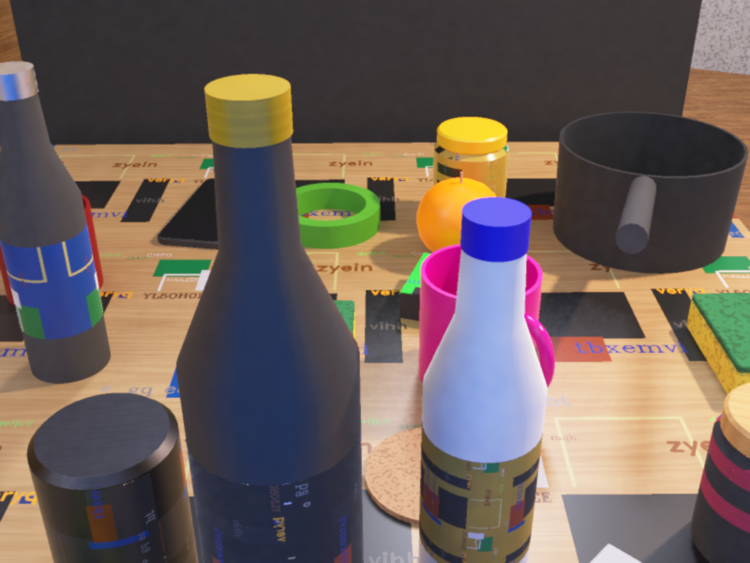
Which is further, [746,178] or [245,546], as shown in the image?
[746,178]

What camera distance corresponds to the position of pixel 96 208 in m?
0.936

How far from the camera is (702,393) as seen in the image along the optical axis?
0.653 meters

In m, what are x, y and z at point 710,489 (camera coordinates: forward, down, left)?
(0.495, 0.115, -0.186)

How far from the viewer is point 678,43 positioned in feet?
3.482

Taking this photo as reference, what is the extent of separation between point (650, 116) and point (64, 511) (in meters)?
0.697

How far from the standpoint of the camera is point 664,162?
3.013 ft

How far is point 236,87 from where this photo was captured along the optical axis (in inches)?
12.32

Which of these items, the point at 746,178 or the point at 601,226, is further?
the point at 746,178

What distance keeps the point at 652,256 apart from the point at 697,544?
339mm

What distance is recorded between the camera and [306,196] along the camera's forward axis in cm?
91.4

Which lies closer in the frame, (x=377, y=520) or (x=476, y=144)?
(x=377, y=520)

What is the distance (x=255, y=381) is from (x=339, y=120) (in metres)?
0.807

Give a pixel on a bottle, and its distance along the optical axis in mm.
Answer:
(483, 402), 406 mm

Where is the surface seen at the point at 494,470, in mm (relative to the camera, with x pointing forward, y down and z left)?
(421, 89, -56)

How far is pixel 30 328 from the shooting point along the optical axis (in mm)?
647

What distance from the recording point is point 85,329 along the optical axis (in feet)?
2.157

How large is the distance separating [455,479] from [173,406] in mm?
282
